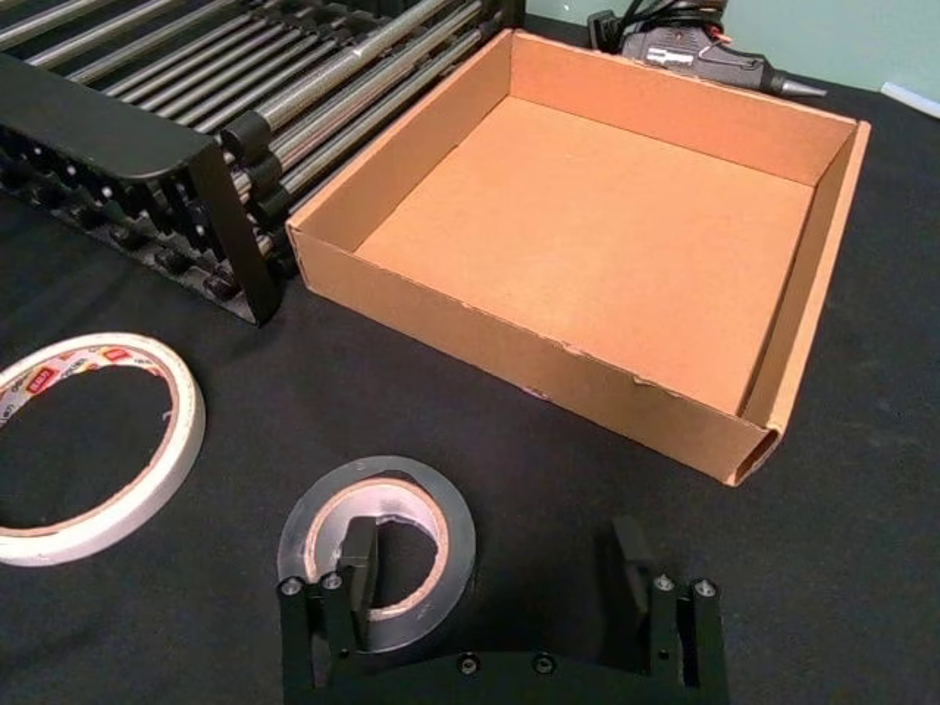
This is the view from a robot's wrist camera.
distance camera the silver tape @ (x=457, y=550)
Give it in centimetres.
18.4

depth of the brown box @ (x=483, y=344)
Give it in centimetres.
22.7

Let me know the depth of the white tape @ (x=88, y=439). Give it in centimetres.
22.3

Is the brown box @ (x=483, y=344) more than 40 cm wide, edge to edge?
Nope.

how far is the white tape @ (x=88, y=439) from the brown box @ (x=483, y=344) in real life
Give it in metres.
0.158

